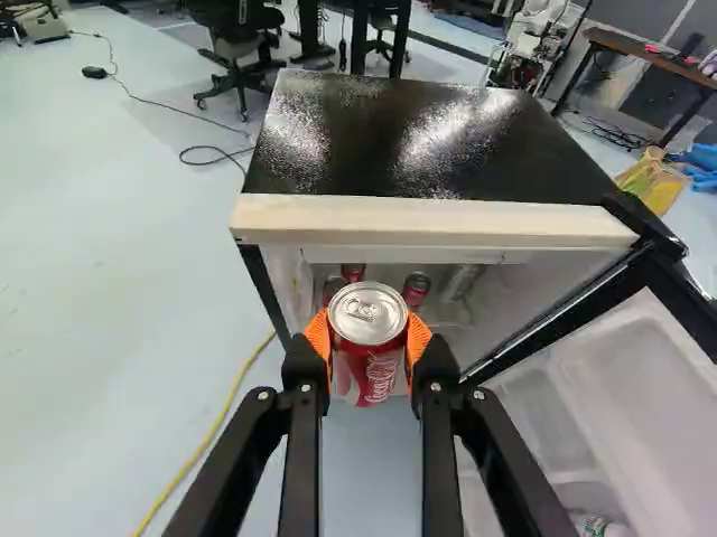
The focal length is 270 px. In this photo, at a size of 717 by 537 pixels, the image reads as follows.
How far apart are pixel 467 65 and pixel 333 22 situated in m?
1.898

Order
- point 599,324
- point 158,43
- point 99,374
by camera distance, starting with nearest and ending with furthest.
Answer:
point 599,324 < point 99,374 < point 158,43

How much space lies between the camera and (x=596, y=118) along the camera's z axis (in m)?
2.566

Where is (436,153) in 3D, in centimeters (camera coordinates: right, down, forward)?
(8.8, -16.2, 35.0)

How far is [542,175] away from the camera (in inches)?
13.60

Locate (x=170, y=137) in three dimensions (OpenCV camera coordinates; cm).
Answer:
(-124.2, -88.5, 166.1)

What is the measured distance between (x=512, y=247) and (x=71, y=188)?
201.4 centimetres

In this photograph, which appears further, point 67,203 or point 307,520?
point 67,203

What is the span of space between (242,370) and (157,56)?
10.320 feet

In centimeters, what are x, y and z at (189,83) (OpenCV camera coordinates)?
(-143.2, -156.0, 210.9)

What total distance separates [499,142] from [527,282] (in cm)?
23.7

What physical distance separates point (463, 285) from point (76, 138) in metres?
2.376

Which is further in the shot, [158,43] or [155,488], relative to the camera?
[158,43]

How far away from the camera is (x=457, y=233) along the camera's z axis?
26.7 cm

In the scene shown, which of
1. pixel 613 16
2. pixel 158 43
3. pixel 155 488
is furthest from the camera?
pixel 158 43

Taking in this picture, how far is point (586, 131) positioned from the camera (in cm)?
237.8

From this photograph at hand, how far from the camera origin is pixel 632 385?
12.52 inches

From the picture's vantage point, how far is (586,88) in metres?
2.490

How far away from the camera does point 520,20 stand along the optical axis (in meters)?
2.178

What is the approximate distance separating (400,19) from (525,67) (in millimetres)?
1158

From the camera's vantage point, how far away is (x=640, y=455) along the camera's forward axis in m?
0.308

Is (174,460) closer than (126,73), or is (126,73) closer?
(174,460)

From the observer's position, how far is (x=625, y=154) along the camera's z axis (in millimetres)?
2211
